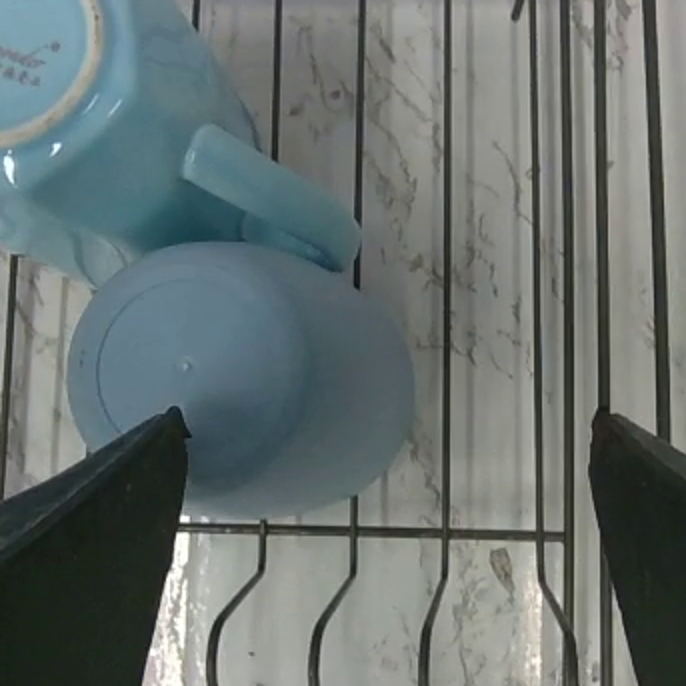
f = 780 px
distance from camera to the pale blue cup seen at (51, 95) (cm) = 15.9
the mug seen at (287, 373) offset left or right (cm) = left by 1.9
the pale blue cup seen at (51, 95) left-right offset (cm) = left by 6.8
